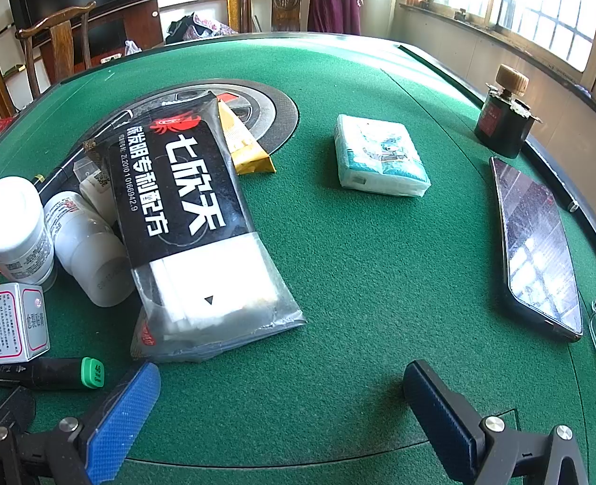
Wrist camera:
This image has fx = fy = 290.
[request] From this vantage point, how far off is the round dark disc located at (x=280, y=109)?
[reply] About 25.0 centimeters.
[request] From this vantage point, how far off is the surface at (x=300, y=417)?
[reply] About 9.6 centimeters.
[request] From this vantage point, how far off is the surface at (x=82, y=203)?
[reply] About 12.6 centimeters.
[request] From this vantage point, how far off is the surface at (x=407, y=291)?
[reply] About 13.4 centimeters.
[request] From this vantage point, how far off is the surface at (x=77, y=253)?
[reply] About 10.6 centimeters.
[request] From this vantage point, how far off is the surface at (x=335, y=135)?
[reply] About 20.3 centimeters.
